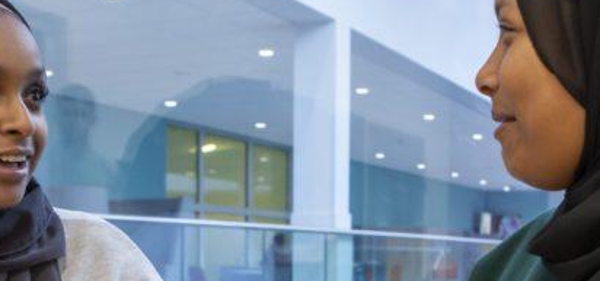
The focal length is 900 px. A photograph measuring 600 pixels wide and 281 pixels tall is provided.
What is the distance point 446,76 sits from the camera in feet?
8.75

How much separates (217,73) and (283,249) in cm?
140

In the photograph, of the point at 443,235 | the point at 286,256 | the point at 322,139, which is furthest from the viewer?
the point at 322,139

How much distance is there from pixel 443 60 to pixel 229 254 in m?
1.27

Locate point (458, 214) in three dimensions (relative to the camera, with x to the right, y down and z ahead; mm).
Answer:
(514, 243, 2934)

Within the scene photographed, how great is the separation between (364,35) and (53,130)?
134 centimetres

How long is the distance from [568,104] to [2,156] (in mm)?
703

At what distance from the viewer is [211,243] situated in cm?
333

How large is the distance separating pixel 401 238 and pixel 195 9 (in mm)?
1665

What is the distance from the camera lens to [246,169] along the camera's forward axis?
422 centimetres

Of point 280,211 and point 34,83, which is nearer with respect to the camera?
point 34,83

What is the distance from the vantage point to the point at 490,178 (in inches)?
97.1

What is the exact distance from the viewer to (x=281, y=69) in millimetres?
4638

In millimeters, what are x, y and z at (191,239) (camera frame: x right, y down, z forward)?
(-392, 358, 3231)

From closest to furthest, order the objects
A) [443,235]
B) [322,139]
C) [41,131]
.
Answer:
[41,131], [443,235], [322,139]

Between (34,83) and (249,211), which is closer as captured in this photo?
(34,83)

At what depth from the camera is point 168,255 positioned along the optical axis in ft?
10.1

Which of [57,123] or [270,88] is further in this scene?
[270,88]

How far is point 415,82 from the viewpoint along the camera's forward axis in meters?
3.16

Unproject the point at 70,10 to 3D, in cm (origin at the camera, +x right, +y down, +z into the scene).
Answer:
(-109, -61, 430)

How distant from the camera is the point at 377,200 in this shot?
4.16 metres

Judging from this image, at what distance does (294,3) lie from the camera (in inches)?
168

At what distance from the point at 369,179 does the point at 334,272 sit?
1.69 feet
